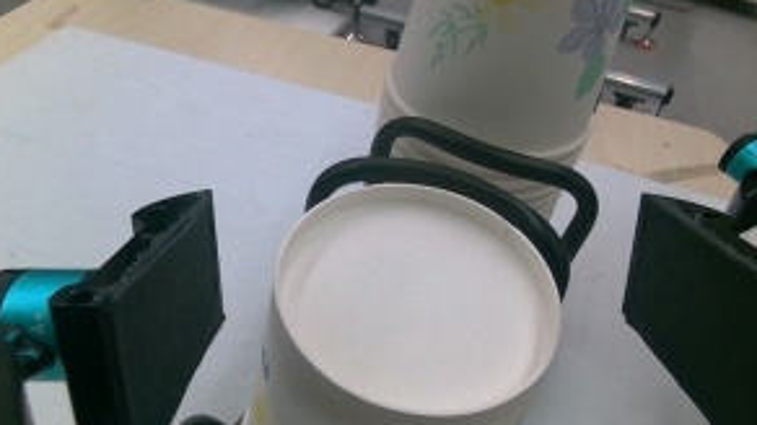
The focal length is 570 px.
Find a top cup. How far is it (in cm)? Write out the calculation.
Location: (413, 338)
Edges: (273, 299), (527, 404)
Size in the image = √((527 - 273)² + (404 - 299)²) = 275 px
Physical size ≈ 5.1 cm
Distance from the camera = focal length × physical size / size in the image = 570 × 5.1 / 275 = 10.6 cm
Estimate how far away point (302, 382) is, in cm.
10.3
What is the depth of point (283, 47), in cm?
46.3
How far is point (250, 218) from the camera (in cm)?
30.4
